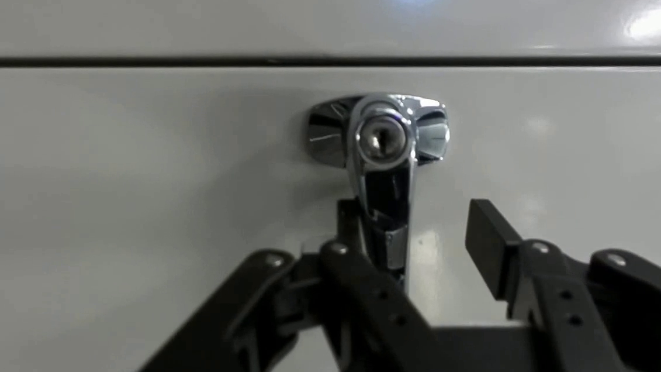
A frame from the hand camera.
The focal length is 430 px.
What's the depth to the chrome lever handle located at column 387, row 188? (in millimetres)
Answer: 142 millimetres
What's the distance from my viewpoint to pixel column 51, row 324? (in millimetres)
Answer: 191 millimetres
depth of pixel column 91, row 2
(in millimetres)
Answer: 173 millimetres
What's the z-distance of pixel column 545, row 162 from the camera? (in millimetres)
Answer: 178 millimetres
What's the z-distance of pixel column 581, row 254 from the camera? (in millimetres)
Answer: 184 millimetres
